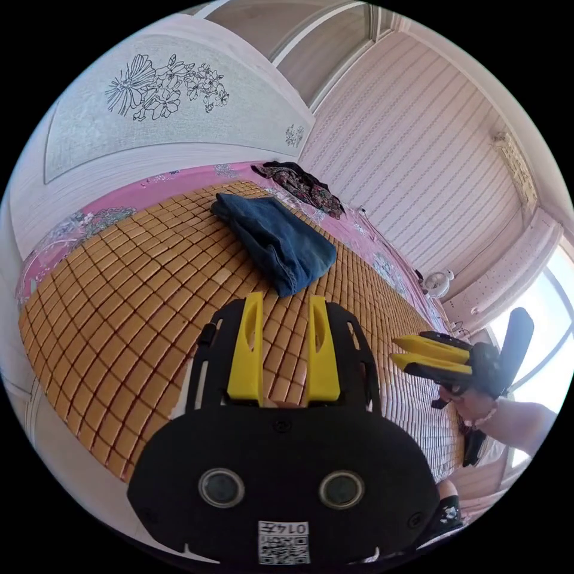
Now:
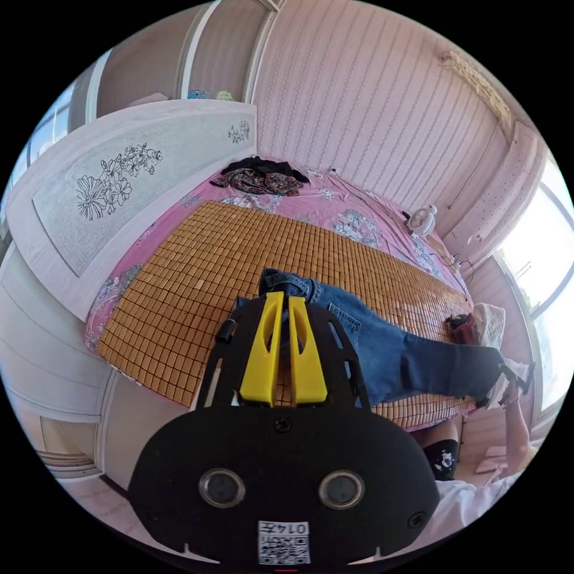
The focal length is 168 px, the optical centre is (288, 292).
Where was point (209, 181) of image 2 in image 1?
[251, 165]
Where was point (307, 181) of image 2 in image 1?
[343, 210]
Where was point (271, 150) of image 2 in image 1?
[311, 169]
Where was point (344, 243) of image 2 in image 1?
[381, 285]
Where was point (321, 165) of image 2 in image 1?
[353, 202]
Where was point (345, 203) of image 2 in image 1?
[375, 245]
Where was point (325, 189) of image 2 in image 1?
[358, 224]
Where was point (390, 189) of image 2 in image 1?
[408, 246]
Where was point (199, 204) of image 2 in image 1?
[237, 179]
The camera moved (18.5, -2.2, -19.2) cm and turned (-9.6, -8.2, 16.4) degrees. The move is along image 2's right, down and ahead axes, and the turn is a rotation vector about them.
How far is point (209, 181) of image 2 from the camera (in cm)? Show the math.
In image 1: (251, 165)
Lens distortion: too large to triangulate
Depth: about 80.9 cm
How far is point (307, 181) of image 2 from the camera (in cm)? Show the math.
In image 1: (343, 210)
Lens distortion: too large to triangulate
Depth: about 109.7 cm
